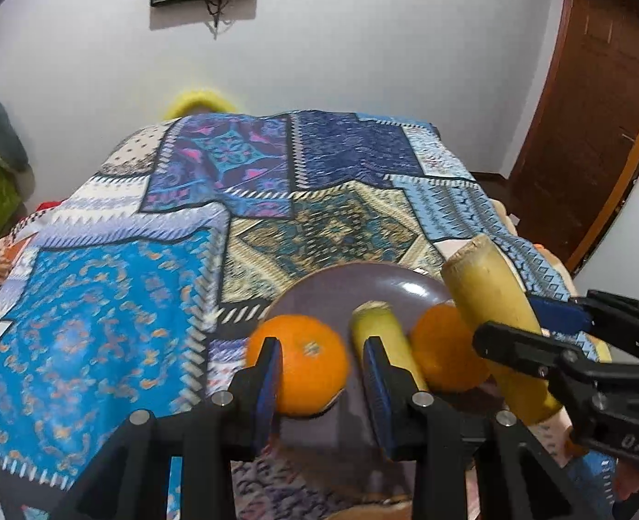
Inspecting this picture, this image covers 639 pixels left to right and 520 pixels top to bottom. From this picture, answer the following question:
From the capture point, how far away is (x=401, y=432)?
0.064 m

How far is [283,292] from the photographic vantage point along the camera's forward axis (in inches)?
8.72

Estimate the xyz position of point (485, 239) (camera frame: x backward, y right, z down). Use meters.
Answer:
(-0.126, 0.083, -0.011)

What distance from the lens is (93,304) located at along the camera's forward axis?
17.8 centimetres

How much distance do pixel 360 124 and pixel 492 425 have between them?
499 millimetres

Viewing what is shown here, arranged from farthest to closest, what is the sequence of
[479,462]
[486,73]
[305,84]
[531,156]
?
1. [531,156]
2. [486,73]
3. [305,84]
4. [479,462]

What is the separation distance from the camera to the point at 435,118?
134.7 centimetres

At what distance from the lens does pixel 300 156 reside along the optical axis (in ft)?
1.352

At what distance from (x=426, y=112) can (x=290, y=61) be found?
2.549ft

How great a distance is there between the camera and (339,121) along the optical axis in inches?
18.52

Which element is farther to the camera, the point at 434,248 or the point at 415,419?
the point at 434,248

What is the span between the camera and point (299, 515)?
116 millimetres

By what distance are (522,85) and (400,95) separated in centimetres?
103.6

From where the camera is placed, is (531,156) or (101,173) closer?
(101,173)

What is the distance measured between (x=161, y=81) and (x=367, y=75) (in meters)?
0.878

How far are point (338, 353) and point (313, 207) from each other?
21.7cm

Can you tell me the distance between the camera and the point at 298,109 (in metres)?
1.122

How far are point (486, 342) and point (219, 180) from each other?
329 millimetres

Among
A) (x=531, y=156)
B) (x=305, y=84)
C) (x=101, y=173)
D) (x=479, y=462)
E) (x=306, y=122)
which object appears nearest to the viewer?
(x=479, y=462)

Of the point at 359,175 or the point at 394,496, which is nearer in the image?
the point at 394,496

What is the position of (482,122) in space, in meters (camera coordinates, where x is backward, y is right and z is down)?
(-1.439, 1.033, -0.895)

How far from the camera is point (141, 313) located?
0.649 ft

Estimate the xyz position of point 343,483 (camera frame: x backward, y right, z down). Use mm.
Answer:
(-125, 13, 127)
